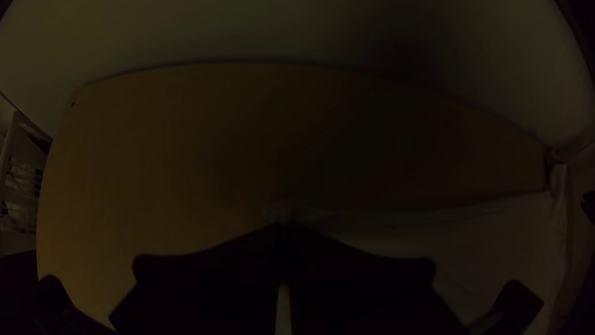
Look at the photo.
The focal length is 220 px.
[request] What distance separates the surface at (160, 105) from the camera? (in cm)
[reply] 15.0 cm
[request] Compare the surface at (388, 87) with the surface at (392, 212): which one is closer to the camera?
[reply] the surface at (392, 212)
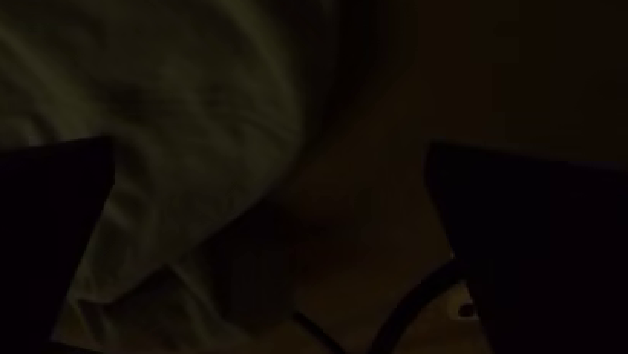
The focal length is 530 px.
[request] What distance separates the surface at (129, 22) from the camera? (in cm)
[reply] 15.2 cm
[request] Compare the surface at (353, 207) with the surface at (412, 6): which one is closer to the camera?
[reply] the surface at (412, 6)
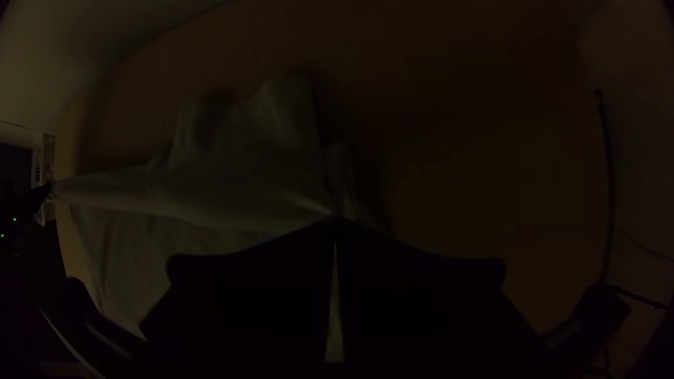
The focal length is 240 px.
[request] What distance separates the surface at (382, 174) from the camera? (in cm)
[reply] 19.7 cm
